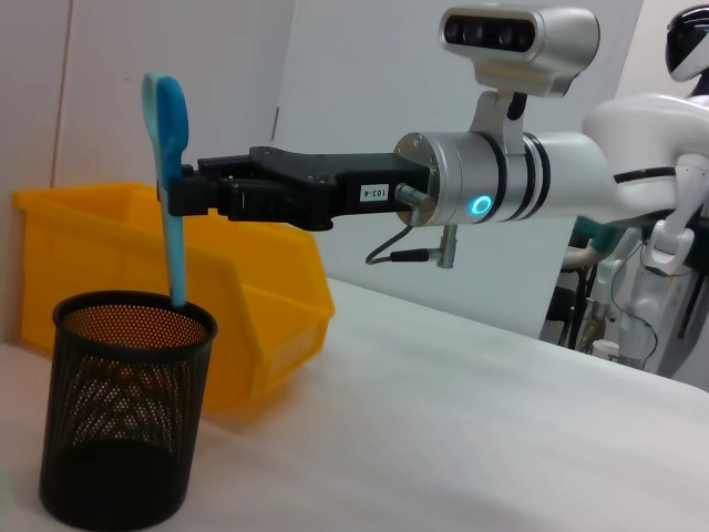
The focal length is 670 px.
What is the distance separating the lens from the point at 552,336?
243.4 cm

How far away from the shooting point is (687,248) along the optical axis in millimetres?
1789

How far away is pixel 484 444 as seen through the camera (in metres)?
0.53

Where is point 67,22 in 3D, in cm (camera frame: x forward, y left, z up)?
(49.6, 20.3, 17.9)

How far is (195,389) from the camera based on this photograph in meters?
0.36

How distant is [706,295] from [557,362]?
1.41 metres

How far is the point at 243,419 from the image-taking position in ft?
1.61

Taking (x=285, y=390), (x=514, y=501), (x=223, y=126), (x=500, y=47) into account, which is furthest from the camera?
(x=223, y=126)

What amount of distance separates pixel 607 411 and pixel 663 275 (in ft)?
4.28

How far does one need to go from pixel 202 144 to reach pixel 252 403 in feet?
1.11

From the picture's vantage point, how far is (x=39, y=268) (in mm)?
506

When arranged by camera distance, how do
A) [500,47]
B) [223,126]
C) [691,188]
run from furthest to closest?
[691,188] → [223,126] → [500,47]

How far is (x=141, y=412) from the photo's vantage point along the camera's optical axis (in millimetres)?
347

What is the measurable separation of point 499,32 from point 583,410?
16.36 inches

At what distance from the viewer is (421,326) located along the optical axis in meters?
0.78

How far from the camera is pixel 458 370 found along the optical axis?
0.67m

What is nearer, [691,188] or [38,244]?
[38,244]

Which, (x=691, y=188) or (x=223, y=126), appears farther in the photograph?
(x=691, y=188)

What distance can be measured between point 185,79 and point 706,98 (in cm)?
165.6

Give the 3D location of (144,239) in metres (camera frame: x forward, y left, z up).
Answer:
(0.462, 0.138, 0.020)

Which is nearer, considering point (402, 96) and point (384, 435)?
point (384, 435)

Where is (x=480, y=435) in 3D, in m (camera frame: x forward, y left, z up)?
(0.546, -0.107, -0.134)

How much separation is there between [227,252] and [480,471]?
0.905 feet
